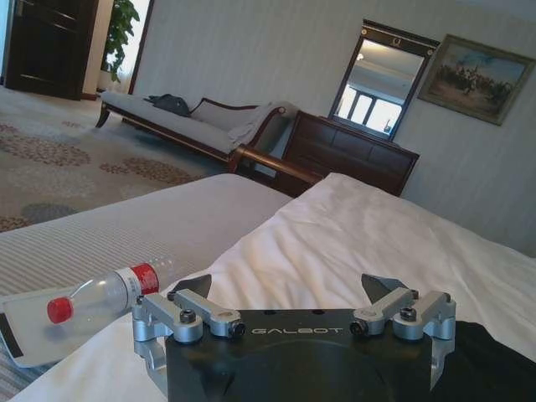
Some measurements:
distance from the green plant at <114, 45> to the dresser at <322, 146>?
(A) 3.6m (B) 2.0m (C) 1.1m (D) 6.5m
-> A
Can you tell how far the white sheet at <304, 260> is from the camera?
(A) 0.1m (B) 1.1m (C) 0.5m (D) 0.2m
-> C
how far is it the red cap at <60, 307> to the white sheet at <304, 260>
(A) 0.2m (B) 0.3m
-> B
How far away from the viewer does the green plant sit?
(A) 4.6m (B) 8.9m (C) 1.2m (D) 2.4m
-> A
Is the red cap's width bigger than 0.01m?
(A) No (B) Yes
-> B
